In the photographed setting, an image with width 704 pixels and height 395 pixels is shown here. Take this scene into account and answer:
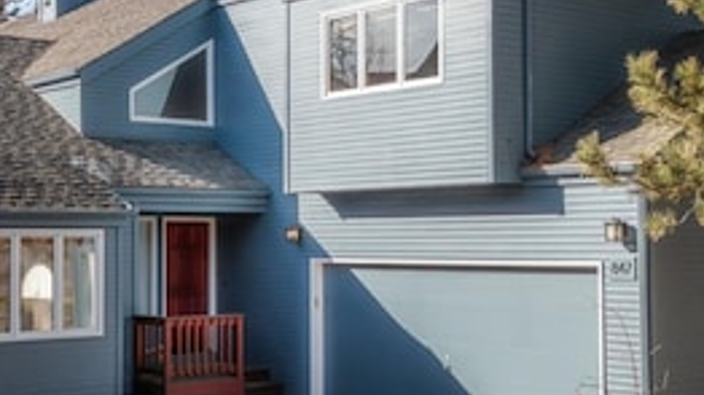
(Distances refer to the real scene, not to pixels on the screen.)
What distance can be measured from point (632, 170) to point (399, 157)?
2922 millimetres

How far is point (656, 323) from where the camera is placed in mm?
11730

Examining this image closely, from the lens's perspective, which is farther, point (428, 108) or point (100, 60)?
point (100, 60)

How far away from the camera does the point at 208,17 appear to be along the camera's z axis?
1619cm

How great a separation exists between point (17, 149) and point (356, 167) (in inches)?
169

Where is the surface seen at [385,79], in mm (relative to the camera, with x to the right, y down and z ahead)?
(371, -1349, 13583)

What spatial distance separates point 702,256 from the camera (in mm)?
12296

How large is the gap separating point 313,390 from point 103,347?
268 centimetres

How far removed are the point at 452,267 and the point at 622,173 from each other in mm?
2709

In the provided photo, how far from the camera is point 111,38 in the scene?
16.6 m

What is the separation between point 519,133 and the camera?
1261 centimetres

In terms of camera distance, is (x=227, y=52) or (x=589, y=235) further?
(x=227, y=52)

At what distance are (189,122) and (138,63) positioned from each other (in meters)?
1.08

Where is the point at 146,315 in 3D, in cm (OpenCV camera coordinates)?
(-256, 147, 1461)

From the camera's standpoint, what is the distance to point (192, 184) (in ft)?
48.2

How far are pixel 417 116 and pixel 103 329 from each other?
14.5 ft

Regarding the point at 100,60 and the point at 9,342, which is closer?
the point at 9,342

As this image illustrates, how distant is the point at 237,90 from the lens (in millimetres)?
15921

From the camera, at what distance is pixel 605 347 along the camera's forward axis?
39.1ft

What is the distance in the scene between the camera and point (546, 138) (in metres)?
12.9

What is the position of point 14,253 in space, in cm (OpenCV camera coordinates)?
(-379, 63, 1305)
